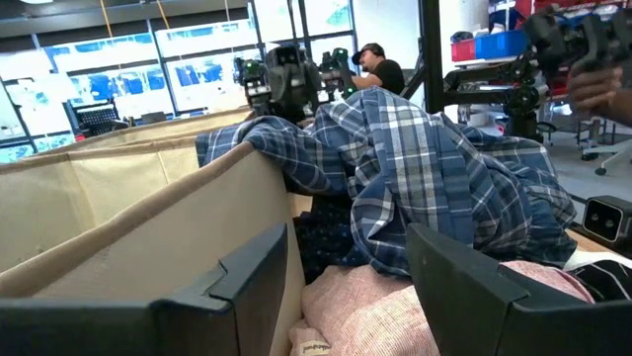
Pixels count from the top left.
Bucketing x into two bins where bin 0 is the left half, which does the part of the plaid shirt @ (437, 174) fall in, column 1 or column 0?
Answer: Column 1
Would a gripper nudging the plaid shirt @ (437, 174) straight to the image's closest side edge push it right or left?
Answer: Right
